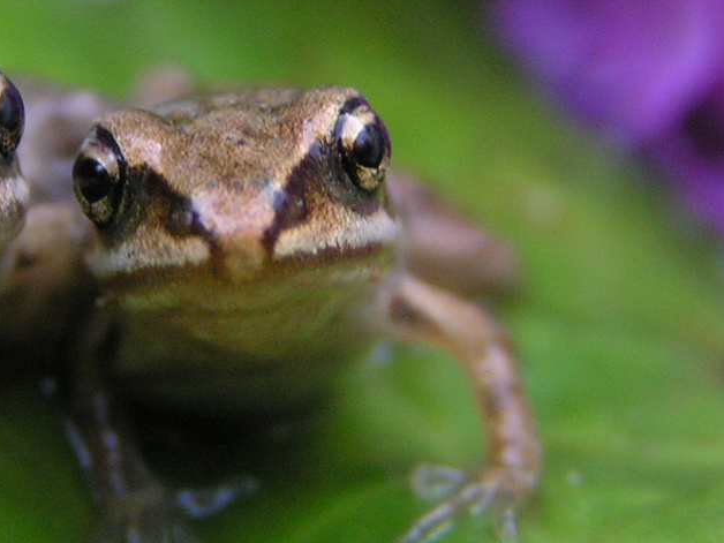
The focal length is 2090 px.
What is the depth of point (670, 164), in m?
0.080
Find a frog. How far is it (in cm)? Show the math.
Position in the image: (270, 304)
Opposite edges: (85, 254), (521, 378)
Size in the image = sqrt((521 - 85)^2 + (378 - 254)^2) = 453 px
Real size: about 1.3 cm
Depth = focal length * real size / size in the image = 2090 * 1.3 / 453 = 6.0 cm
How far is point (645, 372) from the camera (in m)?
0.069
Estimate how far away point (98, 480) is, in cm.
6.1
